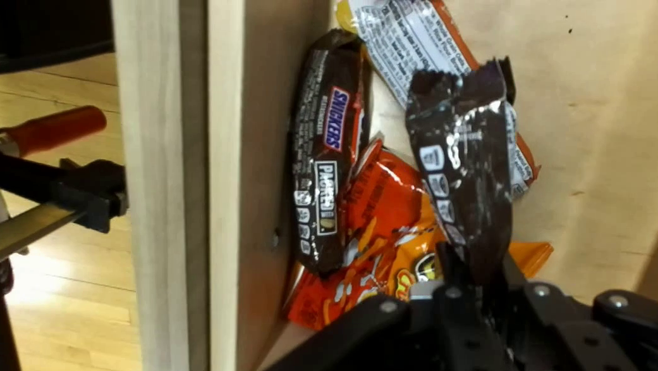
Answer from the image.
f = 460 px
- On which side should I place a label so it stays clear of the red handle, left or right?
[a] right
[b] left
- a
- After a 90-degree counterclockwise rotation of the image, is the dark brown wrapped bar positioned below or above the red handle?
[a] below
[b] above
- b
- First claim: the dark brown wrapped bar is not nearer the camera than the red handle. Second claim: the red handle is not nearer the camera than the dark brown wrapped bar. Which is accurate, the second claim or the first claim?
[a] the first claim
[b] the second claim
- b
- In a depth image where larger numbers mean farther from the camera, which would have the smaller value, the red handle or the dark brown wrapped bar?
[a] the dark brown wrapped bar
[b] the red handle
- a
